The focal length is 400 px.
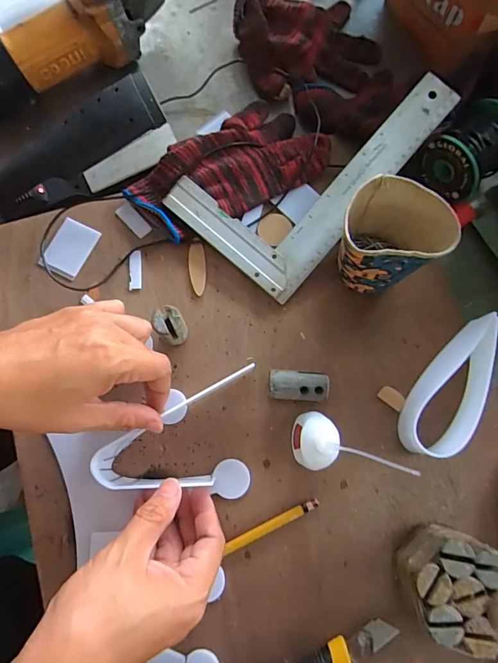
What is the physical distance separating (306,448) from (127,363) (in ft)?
0.46

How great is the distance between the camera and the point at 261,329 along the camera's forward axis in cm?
37.5

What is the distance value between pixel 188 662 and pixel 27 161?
0.45 m

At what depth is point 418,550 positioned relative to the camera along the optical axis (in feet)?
1.00

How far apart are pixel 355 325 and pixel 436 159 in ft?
0.60

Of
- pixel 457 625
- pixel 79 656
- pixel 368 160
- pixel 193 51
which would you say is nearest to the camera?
pixel 79 656

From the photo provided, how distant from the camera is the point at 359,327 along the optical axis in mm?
372

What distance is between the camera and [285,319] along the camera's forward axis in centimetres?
37.8

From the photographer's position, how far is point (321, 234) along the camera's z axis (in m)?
0.38

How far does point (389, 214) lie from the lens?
13.48 inches

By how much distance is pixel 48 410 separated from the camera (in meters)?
0.25

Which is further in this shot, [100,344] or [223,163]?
[223,163]

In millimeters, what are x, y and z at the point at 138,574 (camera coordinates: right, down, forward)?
(-68, 150, 248)

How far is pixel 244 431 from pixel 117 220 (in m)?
0.24

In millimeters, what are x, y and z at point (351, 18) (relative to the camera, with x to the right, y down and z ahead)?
(121, -372, 477)

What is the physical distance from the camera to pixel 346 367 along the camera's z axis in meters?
0.36

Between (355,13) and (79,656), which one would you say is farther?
(355,13)

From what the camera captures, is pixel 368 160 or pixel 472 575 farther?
pixel 368 160

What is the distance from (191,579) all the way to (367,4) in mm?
638

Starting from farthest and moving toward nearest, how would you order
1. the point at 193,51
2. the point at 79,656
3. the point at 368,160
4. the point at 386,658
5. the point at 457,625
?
1. the point at 193,51
2. the point at 368,160
3. the point at 386,658
4. the point at 457,625
5. the point at 79,656

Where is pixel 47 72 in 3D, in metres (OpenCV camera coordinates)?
(-0.207, -0.266, 0.414)

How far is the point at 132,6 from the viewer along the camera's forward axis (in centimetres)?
40.4

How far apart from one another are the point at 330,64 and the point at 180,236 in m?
0.28
